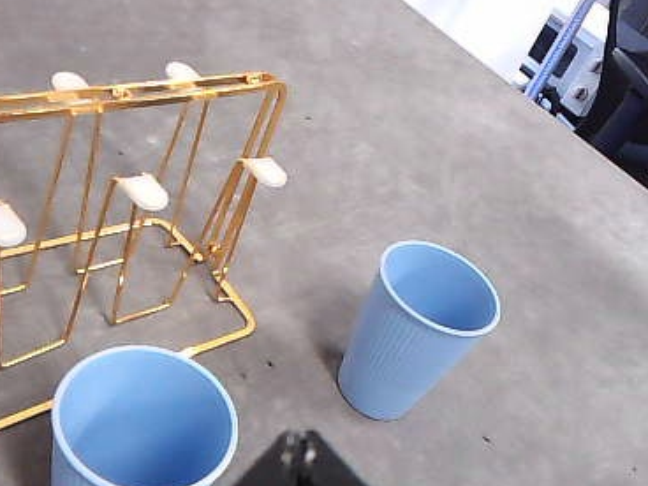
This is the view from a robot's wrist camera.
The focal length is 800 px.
Q: Do you need to move left to be aligned with the light blue ribbed cup near x=409, y=344? (yes/no)
A: no
Q: From where this photo was taken, how far away is the light blue ribbed cup near x=409, y=344? (in centimetres) Number only.
A: 48.9
